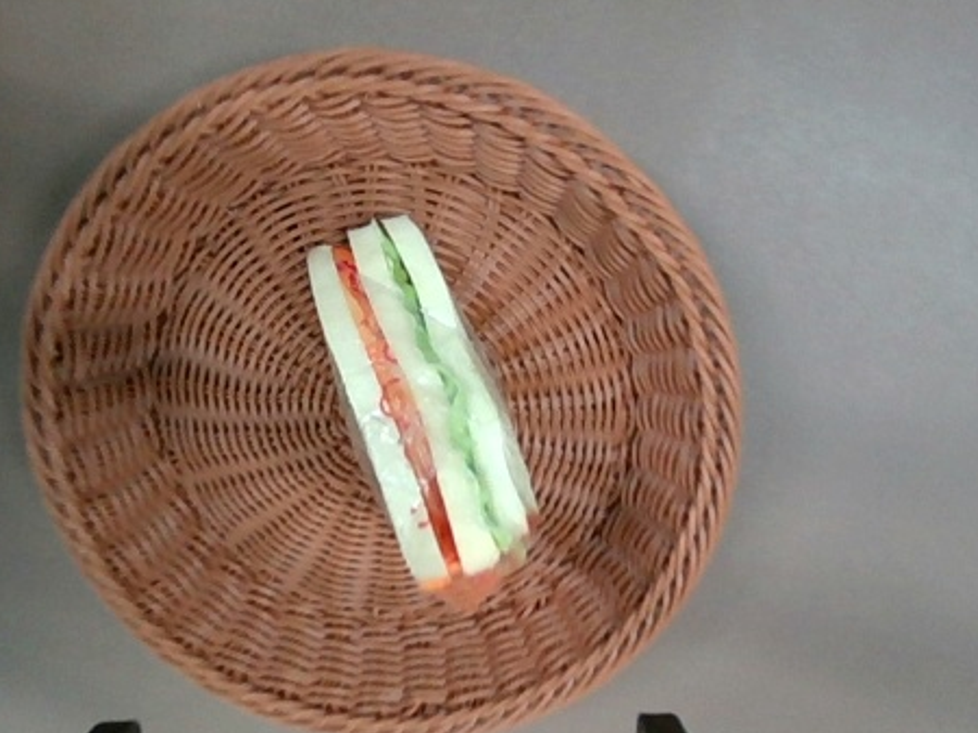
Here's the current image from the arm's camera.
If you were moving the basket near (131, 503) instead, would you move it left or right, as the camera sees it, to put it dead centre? right
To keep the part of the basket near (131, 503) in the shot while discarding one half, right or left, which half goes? right
